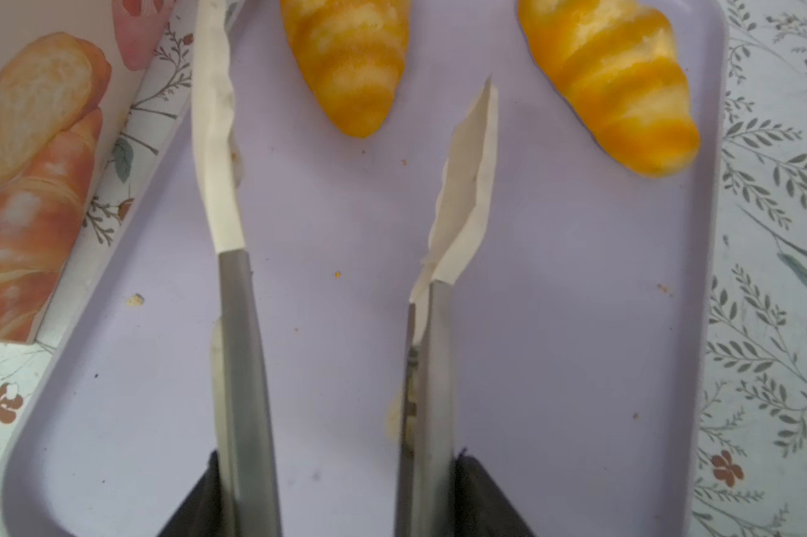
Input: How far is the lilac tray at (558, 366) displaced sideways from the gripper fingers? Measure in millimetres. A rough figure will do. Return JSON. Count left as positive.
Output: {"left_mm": -102}
